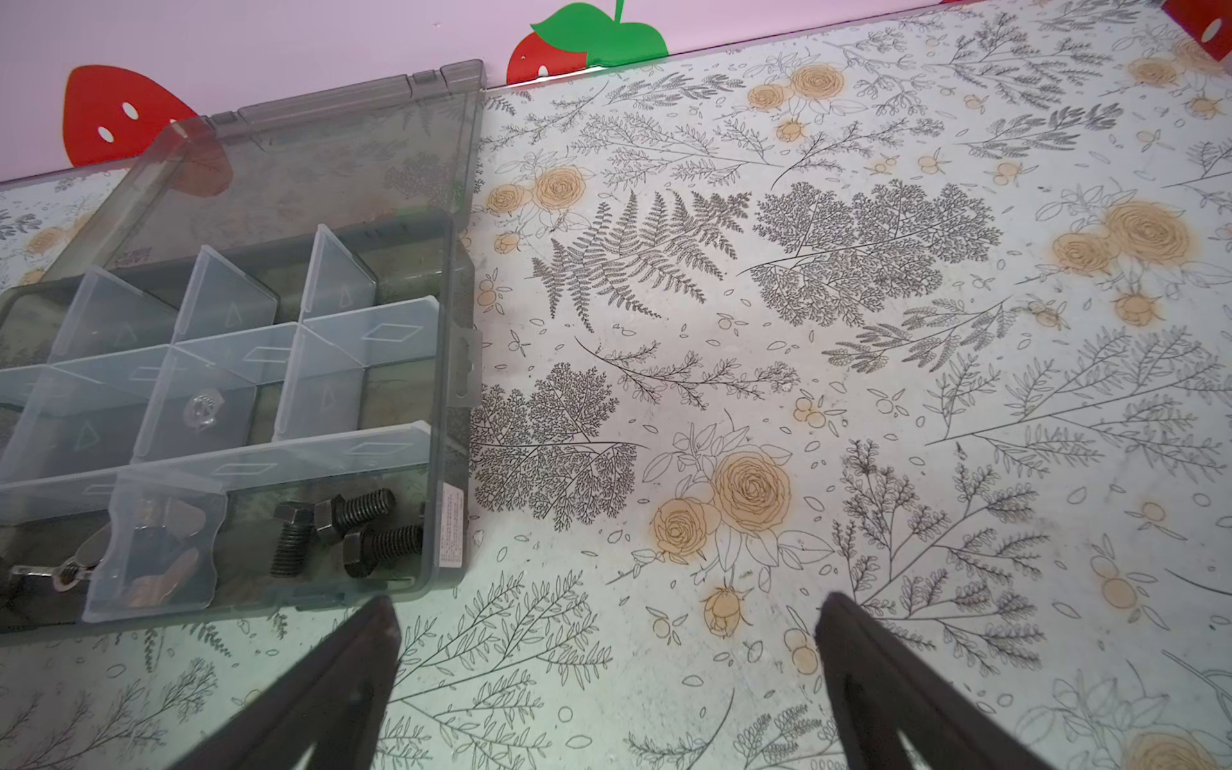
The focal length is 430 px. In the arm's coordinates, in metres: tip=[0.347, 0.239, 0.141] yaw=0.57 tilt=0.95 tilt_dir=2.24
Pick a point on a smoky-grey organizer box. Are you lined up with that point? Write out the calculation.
Smoky-grey organizer box: at (246, 364)
Where the gripper would land if lowered straight down: (641, 613)
Error right in the image ≈ -0.227 m
Error up in the image ≈ 0.125 m
Image right, in the arm's axes = (cos(yaw), sin(yaw)) = (cos(0.57), sin(0.57)) = (0.842, 0.540)
Image up, in the arm's axes = (-sin(yaw), cos(yaw)) = (-0.540, 0.842)
Move = error right × image right + error up × image up = -0.227 × (0.842, 0.540) + 0.125 × (-0.540, 0.842) = (-0.259, -0.017) m
Goal = tip + move = (0.347, 0.239) + (-0.259, -0.017) = (0.088, 0.222) m
Length of the move = √((-0.259)² + (-0.017)²) = 0.260 m
Lined up (within 0.02 m)? 0.260 ≥ 0.02, so no
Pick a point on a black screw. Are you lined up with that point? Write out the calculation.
Black screw: at (340, 514)
Where the gripper would land if lowered straight down: (641, 613)
Error right in the image ≈ -0.150 m
Error up in the image ≈ 0.044 m
Image right, in the arm's axes = (cos(yaw), sin(yaw)) = (cos(0.57), sin(0.57)) = (0.842, 0.540)
Image up, in the arm's axes = (-sin(yaw), cos(yaw)) = (-0.540, 0.842)
Move = error right × image right + error up × image up = -0.150 × (0.842, 0.540) + 0.044 × (-0.540, 0.842) = (-0.150, -0.044) m
Goal = tip + move = (0.347, 0.239) + (-0.150, -0.044) = (0.197, 0.195) m
Length of the move = √((-0.150)² + (-0.044)²) = 0.156 m
Lined up (within 0.02 m)? 0.156 ≥ 0.02, so no
